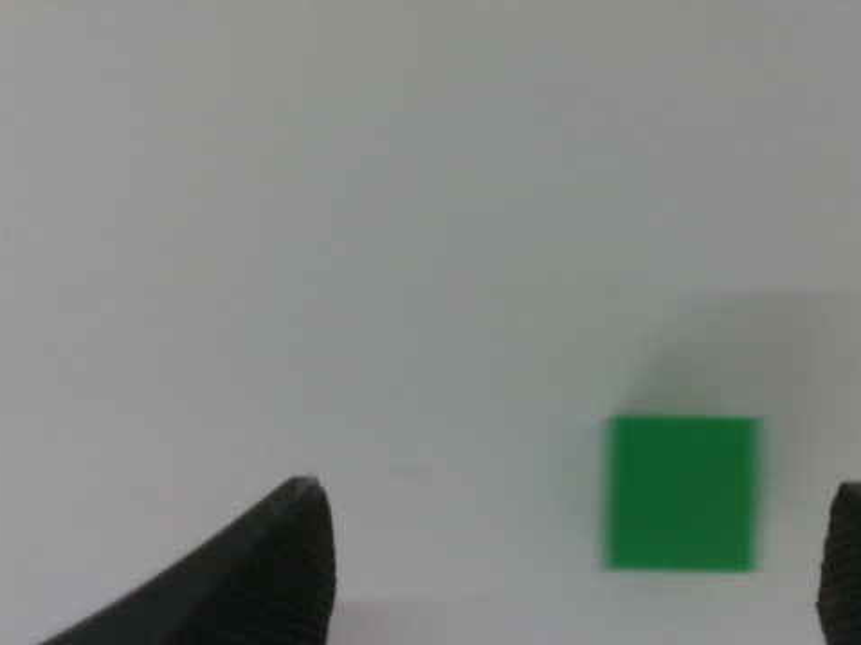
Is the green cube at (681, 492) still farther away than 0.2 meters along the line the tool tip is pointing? no
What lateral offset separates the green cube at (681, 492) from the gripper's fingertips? right: 42 millimeters
